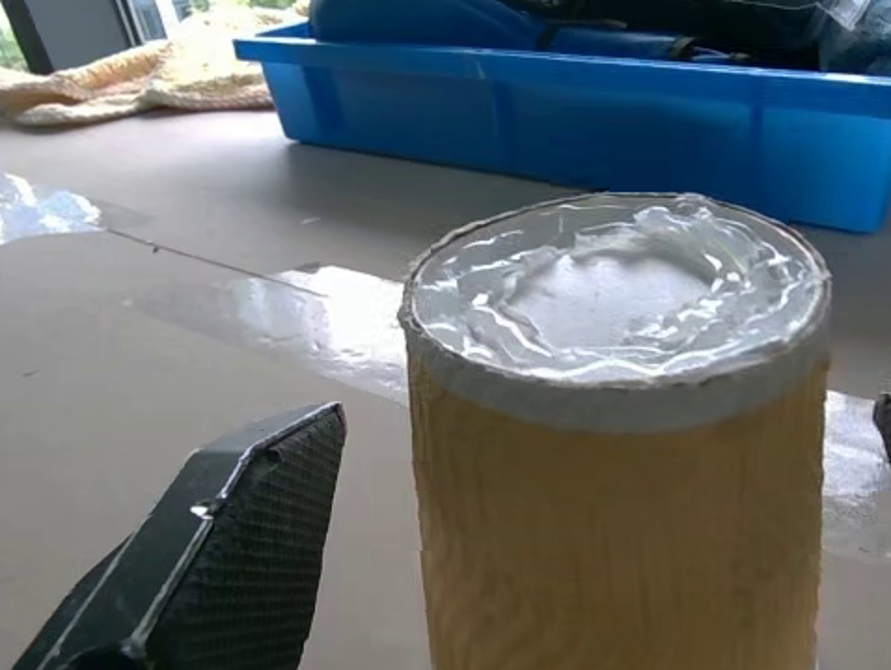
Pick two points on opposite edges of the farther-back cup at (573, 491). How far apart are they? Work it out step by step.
Physical size ≈ 5.5 cm
Edges: (416, 491), (821, 491)
Apparent size = 821 - 416 = 405 px
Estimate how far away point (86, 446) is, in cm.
20.2
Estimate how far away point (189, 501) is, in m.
0.07
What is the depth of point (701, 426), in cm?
8.1
